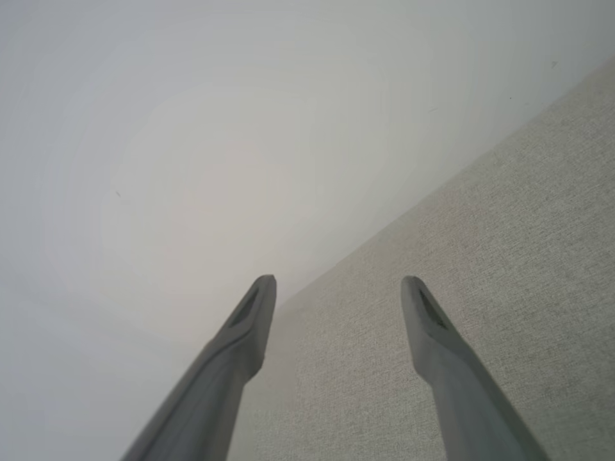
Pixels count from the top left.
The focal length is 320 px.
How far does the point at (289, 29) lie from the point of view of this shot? 17.1 inches.
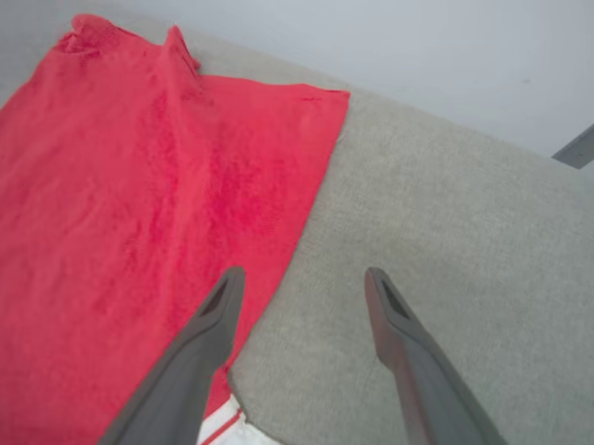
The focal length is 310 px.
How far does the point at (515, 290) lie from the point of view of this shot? 9.0 inches.
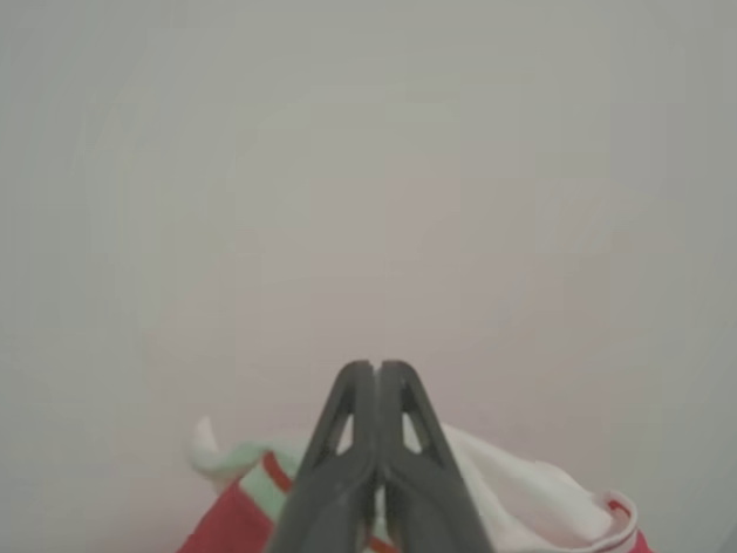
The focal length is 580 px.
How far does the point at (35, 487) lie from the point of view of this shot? 9.5 inches.
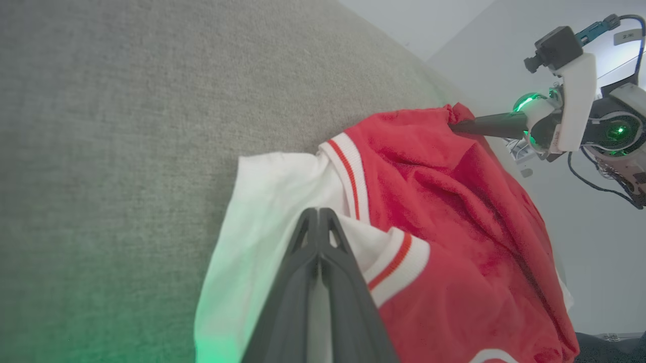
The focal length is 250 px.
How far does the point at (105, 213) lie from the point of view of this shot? 3.0 inches.
